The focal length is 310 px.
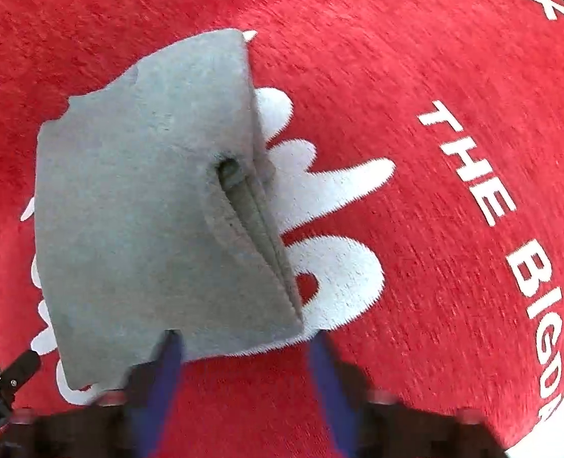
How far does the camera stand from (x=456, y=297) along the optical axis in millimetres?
163

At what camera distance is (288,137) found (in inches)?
8.41

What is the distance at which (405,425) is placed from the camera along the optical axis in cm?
6.5

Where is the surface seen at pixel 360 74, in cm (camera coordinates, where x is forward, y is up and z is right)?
(22.2, 12.3, 6.5)

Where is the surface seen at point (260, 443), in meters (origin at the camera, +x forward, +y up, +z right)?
(0.175, -0.144, -0.010)

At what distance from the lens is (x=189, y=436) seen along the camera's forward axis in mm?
187

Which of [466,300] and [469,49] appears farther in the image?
[469,49]

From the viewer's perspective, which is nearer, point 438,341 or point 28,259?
point 438,341

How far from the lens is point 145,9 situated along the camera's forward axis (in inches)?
9.34

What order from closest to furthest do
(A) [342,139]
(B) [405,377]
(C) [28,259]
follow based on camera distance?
(B) [405,377] → (A) [342,139] → (C) [28,259]

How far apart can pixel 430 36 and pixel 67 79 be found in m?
0.37

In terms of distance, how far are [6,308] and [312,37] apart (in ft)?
1.63

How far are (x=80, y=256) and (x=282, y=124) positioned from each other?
0.618 ft

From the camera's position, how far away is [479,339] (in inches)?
6.06

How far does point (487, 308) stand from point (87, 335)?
0.930ft

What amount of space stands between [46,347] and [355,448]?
330mm

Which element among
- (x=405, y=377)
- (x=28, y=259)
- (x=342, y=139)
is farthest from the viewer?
(x=28, y=259)

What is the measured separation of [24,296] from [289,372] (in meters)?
0.34

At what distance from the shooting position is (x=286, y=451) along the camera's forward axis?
17.0 cm

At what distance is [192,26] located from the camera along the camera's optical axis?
0.28 m

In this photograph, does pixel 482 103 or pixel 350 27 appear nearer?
pixel 482 103

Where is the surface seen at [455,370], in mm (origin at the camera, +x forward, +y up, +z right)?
(153, -81, 108)

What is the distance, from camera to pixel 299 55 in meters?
0.24
